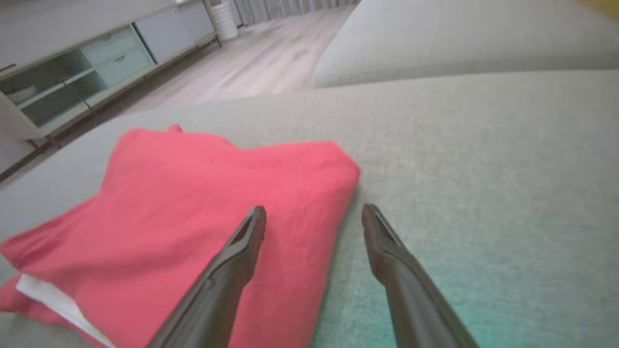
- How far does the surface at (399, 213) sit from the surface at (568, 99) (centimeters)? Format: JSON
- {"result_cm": 18.1}
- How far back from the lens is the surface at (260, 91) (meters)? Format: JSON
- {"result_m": 1.375}
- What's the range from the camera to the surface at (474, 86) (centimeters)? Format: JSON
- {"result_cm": 21.9}
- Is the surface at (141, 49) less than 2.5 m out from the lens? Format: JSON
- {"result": true}
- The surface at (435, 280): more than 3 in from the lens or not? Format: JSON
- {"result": true}
